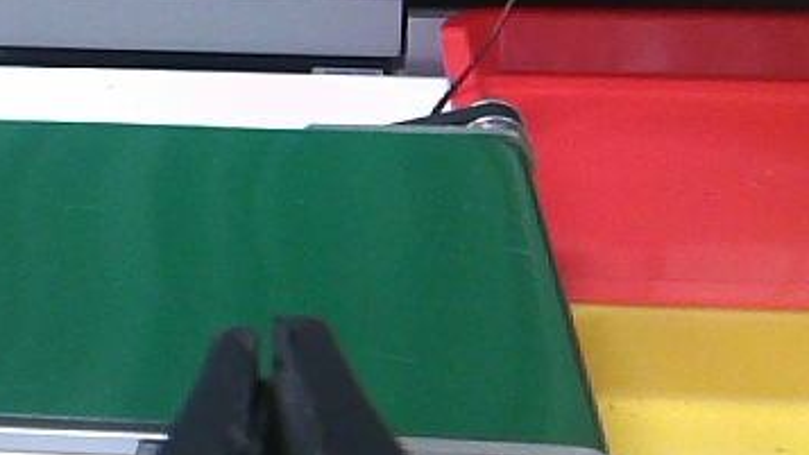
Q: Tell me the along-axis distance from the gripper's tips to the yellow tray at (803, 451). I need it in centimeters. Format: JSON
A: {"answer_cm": 19.2}
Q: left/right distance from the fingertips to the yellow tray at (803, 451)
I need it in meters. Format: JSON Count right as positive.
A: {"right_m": 0.164}
